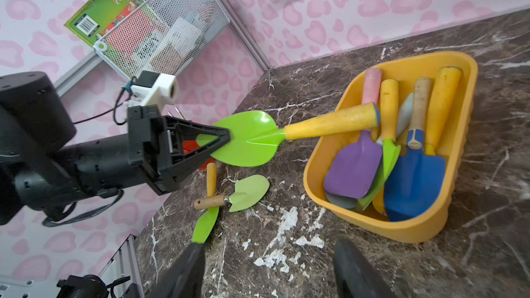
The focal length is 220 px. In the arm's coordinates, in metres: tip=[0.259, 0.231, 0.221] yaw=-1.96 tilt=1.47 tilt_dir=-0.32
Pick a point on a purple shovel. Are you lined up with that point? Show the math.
Purple shovel: pixel (354, 165)
Spot straight below the gripper: below the picture
Offset right in the picture ≈ 0.033 m
Offset up in the picture ≈ 0.186 m
Picture right, in the arm's axes = (cos(yaw), sin(yaw)) = (cos(-1.96), sin(-1.96)) = (-0.379, -0.925)
Picture up, in the arm's axes = (-sin(yaw), cos(yaw)) = (0.925, -0.379)
Move = offset right × picture right + offset up × picture up = 0.033 × (-0.379, -0.925) + 0.186 × (0.925, -0.379) = (0.160, -0.101) m
Target = tip + move = (0.259, 0.231) + (0.160, -0.101) = (0.419, 0.130) m
Distance to move = √(0.160² + (-0.101)²) = 0.189 m
Lined up (within 0.02 m)? 0.189 ≥ 0.02, so no
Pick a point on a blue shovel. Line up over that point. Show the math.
Blue shovel: pixel (416, 177)
Spot straight below the gripper: below the picture
Offset right in the picture ≈ 0.089 m
Offset up in the picture ≈ 0.138 m
Picture right, in the arm's axes = (cos(yaw), sin(yaw)) = (cos(-1.96), sin(-1.96)) = (-0.379, -0.925)
Picture up, in the arm's axes = (-sin(yaw), cos(yaw)) = (0.925, -0.379)
Move = offset right × picture right + offset up × picture up = 0.089 × (-0.379, -0.925) + 0.138 × (0.925, -0.379) = (0.094, -0.135) m
Target = tip + move = (0.259, 0.231) + (0.094, -0.135) = (0.353, 0.096) m
Distance to move = √(0.094² + (-0.135)²) = 0.165 m
Lined up already (within 0.02 m)? 0.165 ≥ 0.02, so no
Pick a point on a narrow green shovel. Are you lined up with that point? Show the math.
Narrow green shovel: pixel (257, 136)
Spot straight below the gripper: below the picture
Offset right in the picture ≈ -0.049 m
Offset up in the picture ≈ 0.178 m
Picture right, in the arm's axes = (cos(yaw), sin(yaw)) = (cos(-1.96), sin(-1.96)) = (-0.379, -0.925)
Picture up, in the arm's axes = (-sin(yaw), cos(yaw)) = (0.925, -0.379)
Move = offset right × picture right + offset up × picture up = -0.049 × (-0.379, -0.925) + 0.178 × (0.925, -0.379) = (0.183, -0.022) m
Target = tip + move = (0.259, 0.231) + (0.183, -0.022) = (0.442, 0.209) m
Distance to move = √(0.183² + (-0.022)²) = 0.184 m
Lined up (within 0.02 m)? 0.184 ≥ 0.02, so no
